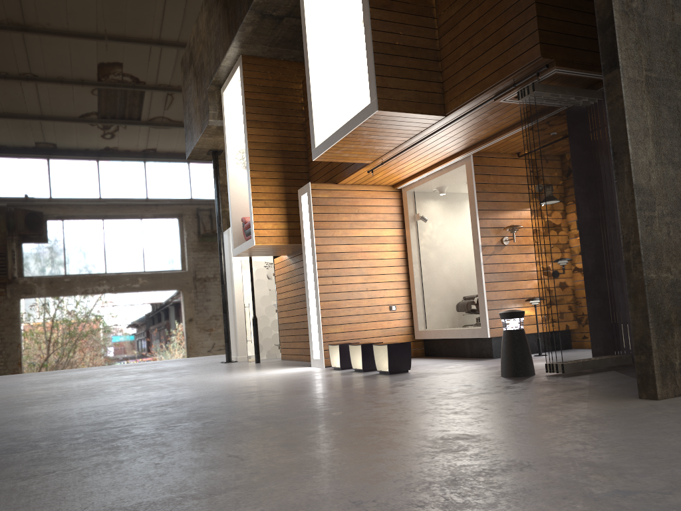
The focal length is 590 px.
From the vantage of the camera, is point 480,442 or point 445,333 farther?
point 445,333

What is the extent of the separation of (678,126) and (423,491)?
11.7ft

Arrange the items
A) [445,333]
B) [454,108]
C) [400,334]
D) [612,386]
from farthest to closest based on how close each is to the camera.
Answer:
[400,334] > [445,333] > [454,108] > [612,386]

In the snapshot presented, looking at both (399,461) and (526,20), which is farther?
(526,20)

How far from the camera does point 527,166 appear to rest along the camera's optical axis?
619 centimetres

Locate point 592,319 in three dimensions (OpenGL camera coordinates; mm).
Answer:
(2601, -351, -6070)

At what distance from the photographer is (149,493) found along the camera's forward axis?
2648 mm

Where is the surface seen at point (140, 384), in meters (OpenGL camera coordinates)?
(-3.11, -1.55, -9.16)

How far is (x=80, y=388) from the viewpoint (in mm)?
9347

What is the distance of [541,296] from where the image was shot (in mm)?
6100

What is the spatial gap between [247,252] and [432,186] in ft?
12.5

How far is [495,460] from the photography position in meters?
2.74

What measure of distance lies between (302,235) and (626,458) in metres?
8.01

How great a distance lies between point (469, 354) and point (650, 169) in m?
5.42

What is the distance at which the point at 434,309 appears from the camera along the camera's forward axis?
10.4m

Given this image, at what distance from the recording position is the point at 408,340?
10.3 m

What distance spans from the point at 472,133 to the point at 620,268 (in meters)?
2.68

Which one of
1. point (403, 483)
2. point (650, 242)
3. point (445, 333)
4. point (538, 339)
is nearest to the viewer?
point (403, 483)

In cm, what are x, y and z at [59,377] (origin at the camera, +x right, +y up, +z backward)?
(-635, -209, -1331)

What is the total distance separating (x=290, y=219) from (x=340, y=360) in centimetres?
325

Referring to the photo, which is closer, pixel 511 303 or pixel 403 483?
pixel 403 483

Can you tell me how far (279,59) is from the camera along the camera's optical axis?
11.1 metres

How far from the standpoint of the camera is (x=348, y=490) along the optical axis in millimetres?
2436
